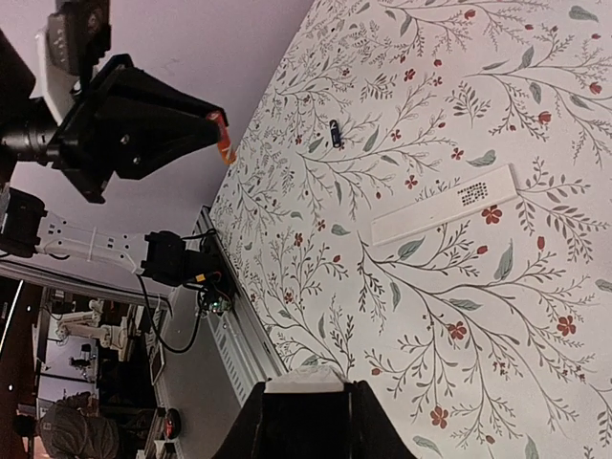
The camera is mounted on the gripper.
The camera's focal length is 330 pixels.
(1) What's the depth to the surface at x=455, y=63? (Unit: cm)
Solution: 28.5cm.
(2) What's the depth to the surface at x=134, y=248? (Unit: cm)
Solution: 48.9cm.
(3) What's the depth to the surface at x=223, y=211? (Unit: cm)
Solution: 65.9cm.
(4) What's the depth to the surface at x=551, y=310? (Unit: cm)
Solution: 17.7cm.
